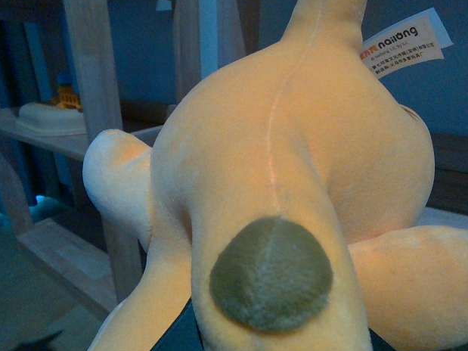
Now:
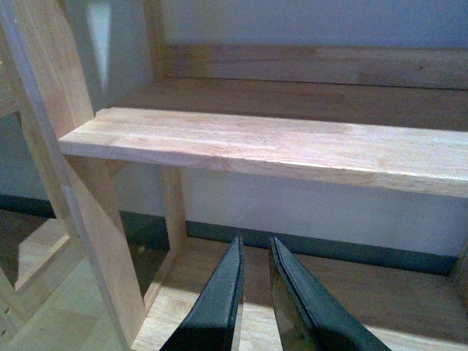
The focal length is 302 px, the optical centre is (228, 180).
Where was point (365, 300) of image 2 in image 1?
out of view
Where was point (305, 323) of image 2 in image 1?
on the gripper
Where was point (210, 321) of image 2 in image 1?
on the gripper
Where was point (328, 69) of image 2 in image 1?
out of view
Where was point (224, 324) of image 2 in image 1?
on the gripper
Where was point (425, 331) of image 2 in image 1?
out of view
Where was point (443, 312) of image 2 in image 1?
out of view
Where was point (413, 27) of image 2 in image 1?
out of view
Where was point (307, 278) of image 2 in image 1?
on the gripper
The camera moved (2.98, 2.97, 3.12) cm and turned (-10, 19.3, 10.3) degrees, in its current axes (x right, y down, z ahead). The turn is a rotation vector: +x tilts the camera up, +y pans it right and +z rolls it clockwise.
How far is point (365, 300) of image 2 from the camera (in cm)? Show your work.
In image 1: out of view, so can't triangulate
Depth by eye ~ 60.3 cm
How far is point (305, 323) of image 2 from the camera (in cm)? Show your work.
In image 1: it moves with the camera, so can't triangulate
Depth by eye ~ 6.6 cm
